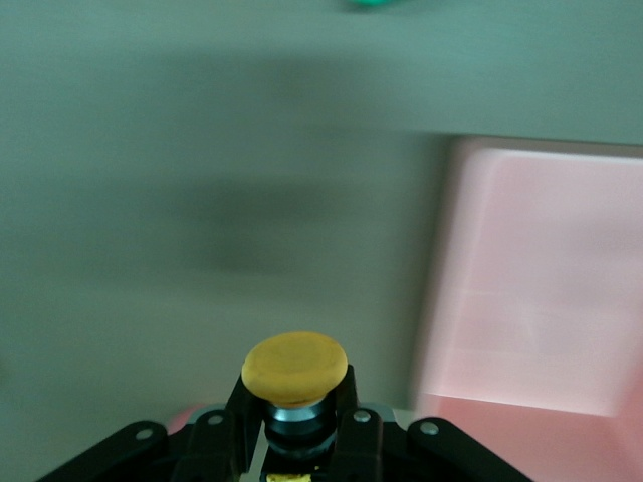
- Am I right that the point at [80, 444] is closer to the camera than the point at [531, 121], or not? Return a boolean.
- false
- Give me the depth of the point at [453, 460]. Roughly is fine. Reply in plain English.
- Its depth is about 9 cm.
- From the camera's point of view, which is nearer: the point at [613, 69] or the point at [370, 304]? Reply in plain English.
- The point at [613, 69], it seems.
- Range to the point at [268, 171]? Roughly is fine. Reply in plain English.
- 37 cm from the camera.
- The point at [541, 64] — depth? Roughly is fine. Reply in plain English.
- Maybe 30 cm.
